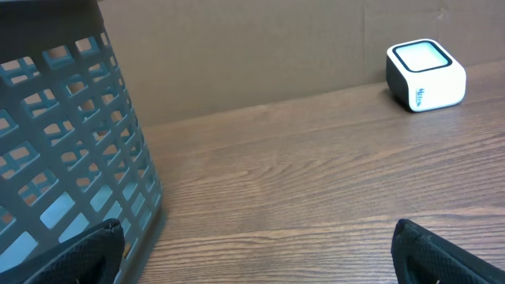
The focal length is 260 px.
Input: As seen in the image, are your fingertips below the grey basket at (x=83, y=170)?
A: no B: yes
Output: B
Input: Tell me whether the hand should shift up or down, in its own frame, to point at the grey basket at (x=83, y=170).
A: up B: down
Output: B
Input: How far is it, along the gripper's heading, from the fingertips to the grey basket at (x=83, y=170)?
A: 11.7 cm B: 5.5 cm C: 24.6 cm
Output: A
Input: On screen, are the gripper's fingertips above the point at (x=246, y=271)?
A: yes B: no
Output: A
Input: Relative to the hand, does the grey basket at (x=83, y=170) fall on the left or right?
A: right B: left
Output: B
